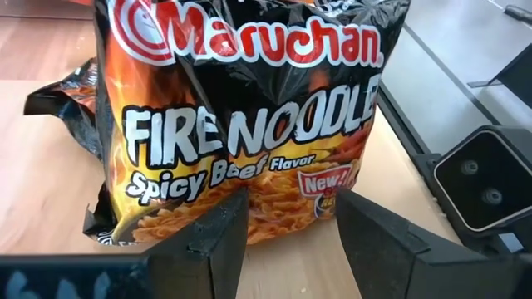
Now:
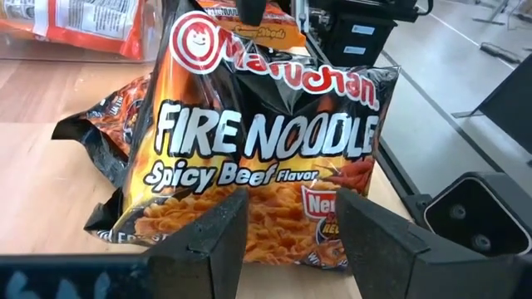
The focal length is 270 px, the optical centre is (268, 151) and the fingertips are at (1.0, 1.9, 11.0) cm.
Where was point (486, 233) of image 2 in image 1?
[499, 187]
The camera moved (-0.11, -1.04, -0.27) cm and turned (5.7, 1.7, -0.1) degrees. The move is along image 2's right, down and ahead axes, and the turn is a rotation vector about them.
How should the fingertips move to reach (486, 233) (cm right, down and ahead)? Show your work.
Match in image 1: (499, 187)
Lens distortion: small
Without the rotation = (499, 187) rotated by (-5.7, -1.7, 0.1) degrees = (489, 214)
Disparity in y = 214 − 233 = -19 px
Pixels from centre = 214 − 151 = 63 px
Depth = (focal length × move down − pixels from centre × move ahead) ÷ disparity = (270 × (-1.04) − 63 × (-0.27)) ÷ (-19) = (-280.8 − (-17.01)) ÷ (-19) = -263.79 ÷ (-19) = 13.9 cm
Right of the camera ≈ 11.4 cm
Down from the camera ≈ 4.3 cm
Offset = (right, down, depth) − fingertips = (11.4, 4.3, 13.9) − (1.0, 1.9, 11.0) = (10.4, 2.4, 2.9) cm
Is that point where the fingertips would close? no
